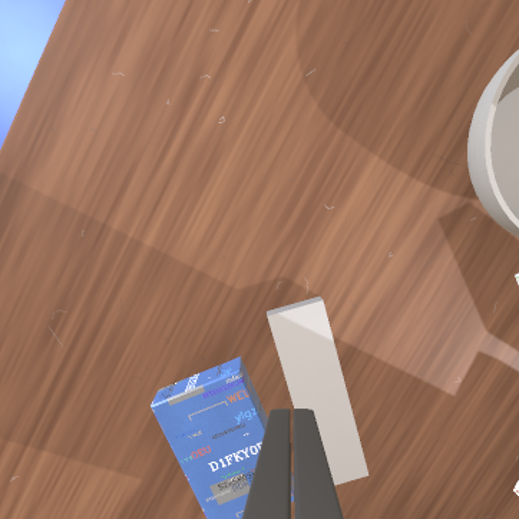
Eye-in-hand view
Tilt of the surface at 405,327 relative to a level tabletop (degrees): 0 deg
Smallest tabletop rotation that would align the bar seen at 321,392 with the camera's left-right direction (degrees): 74 deg
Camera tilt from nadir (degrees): 6 deg
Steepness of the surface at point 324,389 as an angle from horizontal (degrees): 0 deg
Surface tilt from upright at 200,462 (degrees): 90 deg
